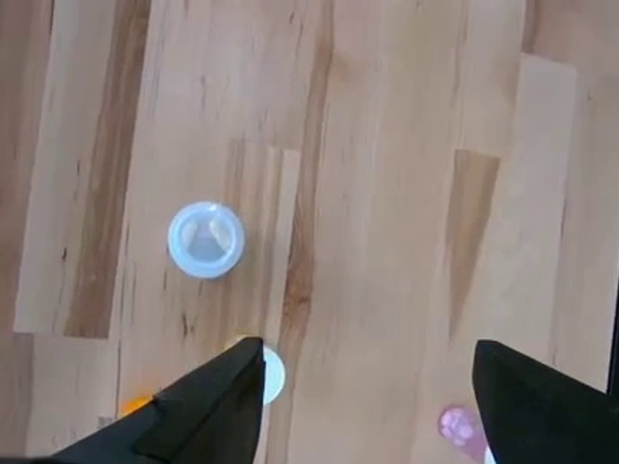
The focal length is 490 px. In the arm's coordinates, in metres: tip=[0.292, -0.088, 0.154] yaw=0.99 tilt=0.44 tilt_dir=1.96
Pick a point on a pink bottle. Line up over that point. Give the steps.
Pink bottle: pixel (463, 426)
Where the gripper would land: (276, 317)
Offset right in the picture: about 0.114 m
Offset up in the picture: about -0.068 m
Picture right, in the arm's axes = (cos(yaw), sin(yaw)) = (cos(0.99), sin(0.99)) = (0.549, 0.836)
Picture up, in the arm's axes = (-sin(yaw), cos(yaw)) = (-0.836, 0.549)
Move = offset right * picture right + offset up * picture up = 0.114 * (0.549, 0.836) + (-0.068) * (-0.836, 0.549) = (0.119, 0.058) m
Target = tip + move = (0.292, -0.088) + (0.119, 0.058) = (0.411, -0.030) m
Length of the move = sqrt(0.119^2 + 0.058^2) = 0.132 m
Lined up to begin with (within 0.02 m)? 0.132 >= 0.02, so no
